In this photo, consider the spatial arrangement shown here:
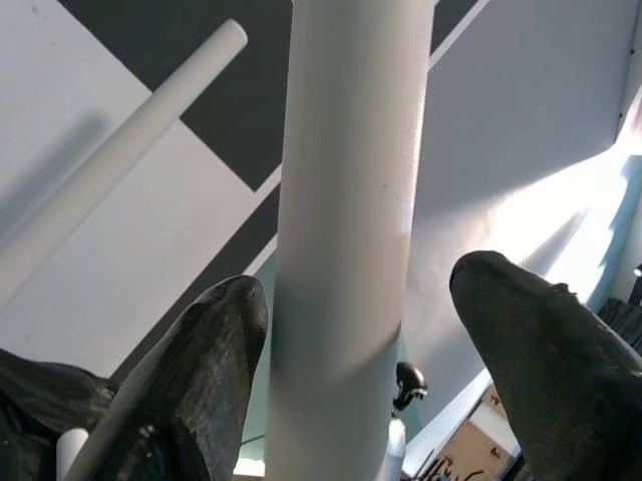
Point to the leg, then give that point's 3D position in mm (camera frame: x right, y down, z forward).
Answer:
(346,252), at (5, 2, 88)

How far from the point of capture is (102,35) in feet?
1.38

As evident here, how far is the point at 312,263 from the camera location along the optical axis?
0.09m

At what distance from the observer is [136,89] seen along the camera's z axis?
1.569 feet

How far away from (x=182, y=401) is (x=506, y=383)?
0.06m

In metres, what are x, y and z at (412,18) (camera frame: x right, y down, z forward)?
(0.020, -0.049, 0.087)

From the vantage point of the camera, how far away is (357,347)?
0.293ft

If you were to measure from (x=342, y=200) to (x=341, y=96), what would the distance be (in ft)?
0.07

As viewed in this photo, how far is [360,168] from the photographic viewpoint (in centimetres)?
8.7

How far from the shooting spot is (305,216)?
0.295 ft

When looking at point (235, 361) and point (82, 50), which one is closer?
point (235, 361)

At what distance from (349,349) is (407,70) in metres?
0.06

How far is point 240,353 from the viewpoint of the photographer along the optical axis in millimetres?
77

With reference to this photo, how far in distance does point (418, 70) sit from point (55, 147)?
0.51 meters

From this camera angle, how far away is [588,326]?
2.55 inches

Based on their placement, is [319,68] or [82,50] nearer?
[319,68]

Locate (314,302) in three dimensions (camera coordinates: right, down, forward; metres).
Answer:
(-0.002, 0.013, 0.089)
